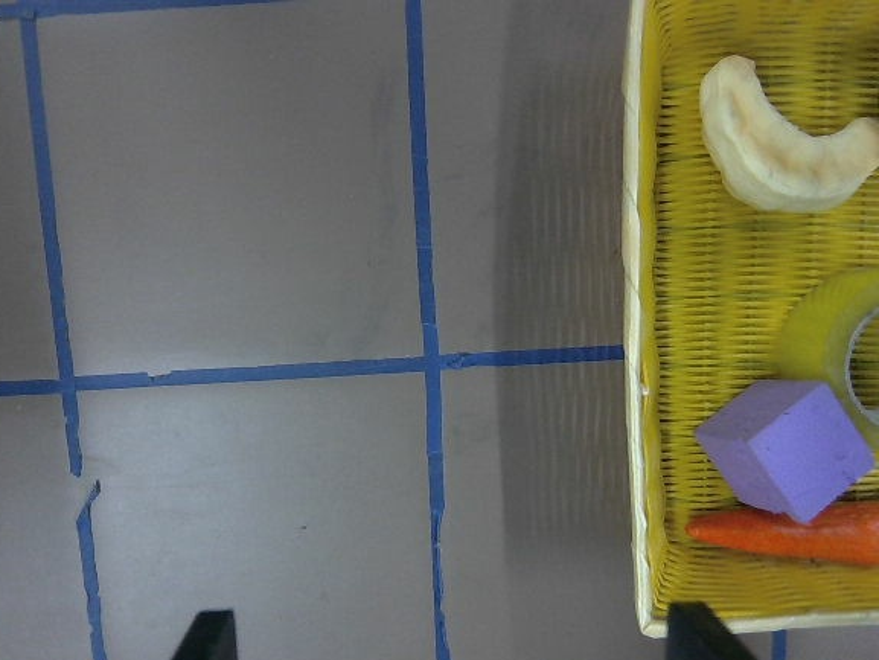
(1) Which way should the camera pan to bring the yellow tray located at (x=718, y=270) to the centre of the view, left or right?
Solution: Right.
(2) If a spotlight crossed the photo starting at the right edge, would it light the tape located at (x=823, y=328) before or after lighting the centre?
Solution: Before.
